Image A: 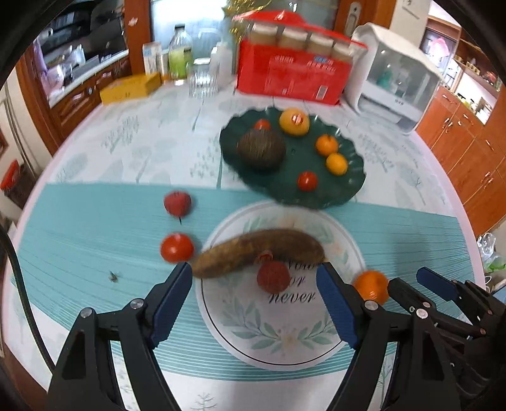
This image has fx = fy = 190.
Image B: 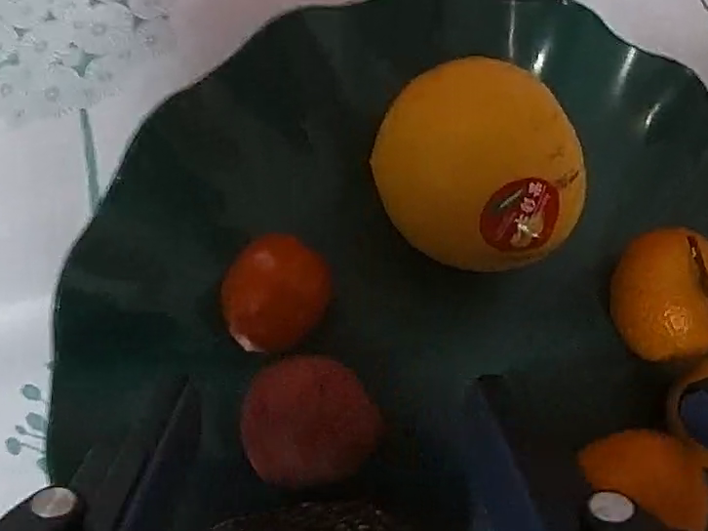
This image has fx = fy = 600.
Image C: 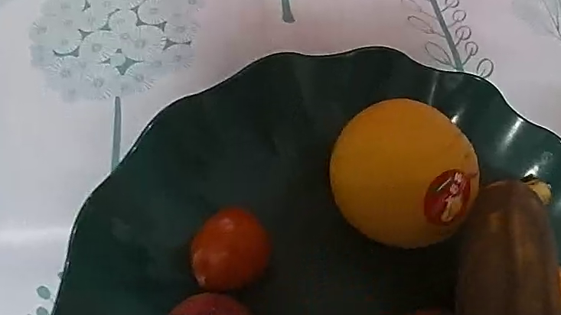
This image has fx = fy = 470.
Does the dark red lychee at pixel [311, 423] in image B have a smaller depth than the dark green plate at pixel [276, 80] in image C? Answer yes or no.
yes
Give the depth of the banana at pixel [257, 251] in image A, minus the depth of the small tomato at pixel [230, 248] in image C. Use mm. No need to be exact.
29 mm
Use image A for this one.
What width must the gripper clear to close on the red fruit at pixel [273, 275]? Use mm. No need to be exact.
34 mm
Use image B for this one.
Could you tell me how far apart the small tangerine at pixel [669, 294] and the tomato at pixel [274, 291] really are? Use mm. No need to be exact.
107 mm
